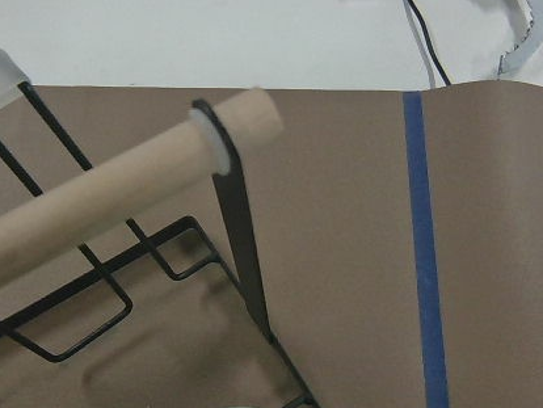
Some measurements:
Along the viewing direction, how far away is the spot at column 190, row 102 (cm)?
~35.4cm
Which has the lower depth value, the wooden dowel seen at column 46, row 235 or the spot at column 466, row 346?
The wooden dowel seen at column 46, row 235
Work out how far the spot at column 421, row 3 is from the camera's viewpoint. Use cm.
~52.4cm
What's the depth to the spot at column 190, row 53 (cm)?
~50.5cm
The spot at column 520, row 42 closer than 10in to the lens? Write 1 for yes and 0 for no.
0
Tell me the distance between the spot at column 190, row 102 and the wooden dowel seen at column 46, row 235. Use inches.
~9.3in
